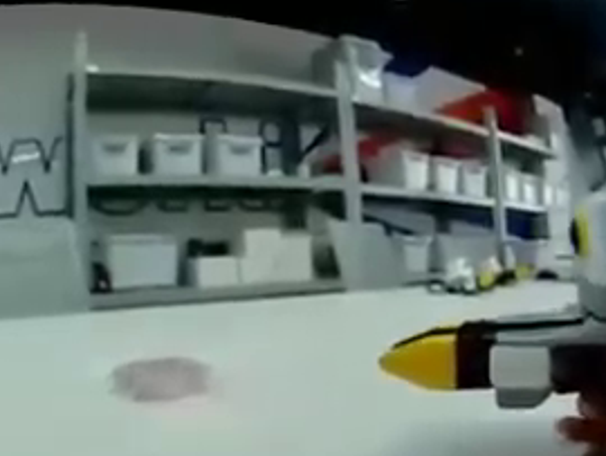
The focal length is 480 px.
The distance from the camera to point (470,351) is 0.2 m.
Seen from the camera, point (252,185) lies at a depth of 2.6 m.
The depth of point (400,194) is 3.0 m.
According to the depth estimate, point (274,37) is 3.4 m from the camera.
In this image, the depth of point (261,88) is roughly 2.6 m.
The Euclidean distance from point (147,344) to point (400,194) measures 2.6 m.
